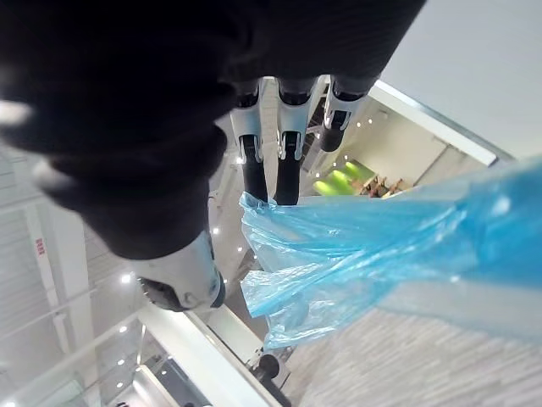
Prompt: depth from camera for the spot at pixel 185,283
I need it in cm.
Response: 13.1 centimeters

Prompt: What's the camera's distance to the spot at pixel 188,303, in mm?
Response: 155 millimeters

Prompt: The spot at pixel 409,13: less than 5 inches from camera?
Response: yep

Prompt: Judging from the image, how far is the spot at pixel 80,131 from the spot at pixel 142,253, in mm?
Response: 44 millimeters

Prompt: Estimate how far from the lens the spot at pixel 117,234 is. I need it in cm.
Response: 6.7 centimeters

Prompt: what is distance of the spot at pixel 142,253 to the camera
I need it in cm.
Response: 7.8 centimeters

